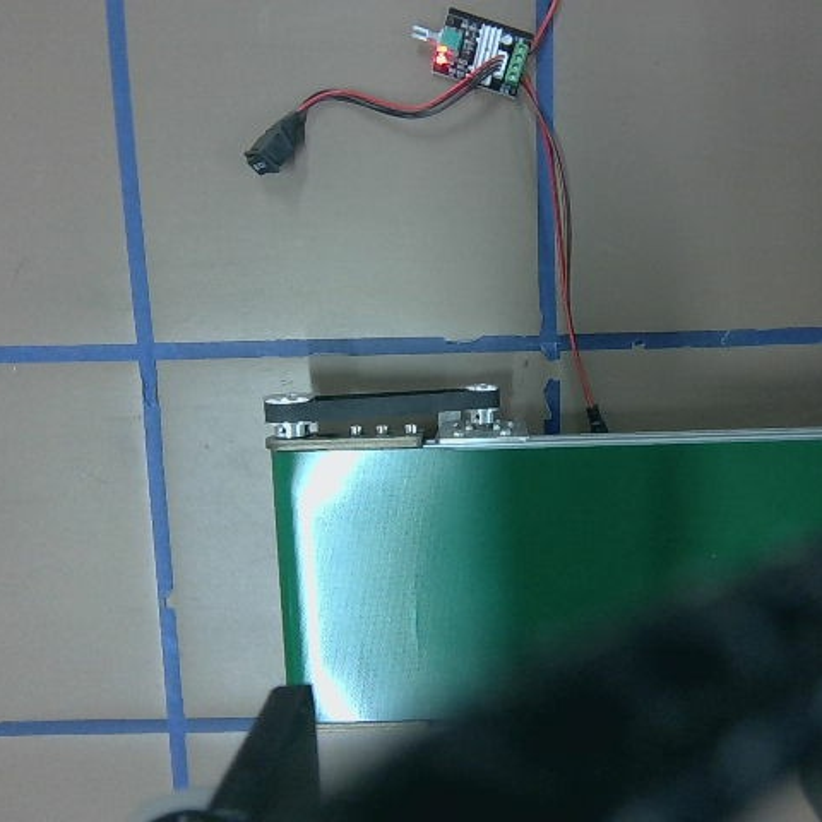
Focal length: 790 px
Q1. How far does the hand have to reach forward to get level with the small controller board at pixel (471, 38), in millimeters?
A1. Around 310 mm forward.

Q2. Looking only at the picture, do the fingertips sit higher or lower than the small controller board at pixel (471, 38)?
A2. In the picture, the fingertips appear lower than the small controller board at pixel (471, 38).

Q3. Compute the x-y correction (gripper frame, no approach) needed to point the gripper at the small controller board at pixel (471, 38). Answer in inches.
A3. Aligning the claw with the small controller board at pixel (471, 38) in the tool frame takes 1.0 in to the left and 9.2 in up.

